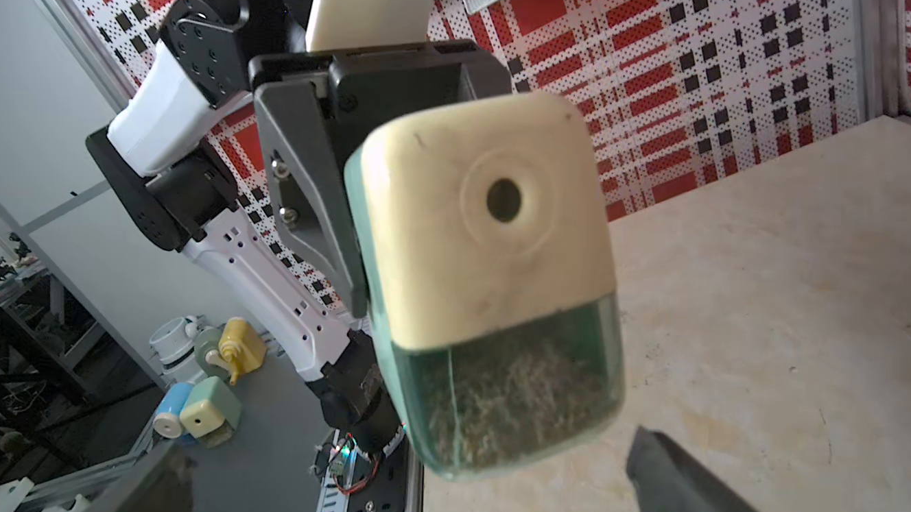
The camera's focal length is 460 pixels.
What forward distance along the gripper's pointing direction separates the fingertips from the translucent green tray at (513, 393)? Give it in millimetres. 11mm
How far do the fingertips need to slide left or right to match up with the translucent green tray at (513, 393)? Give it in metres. right 0.022m
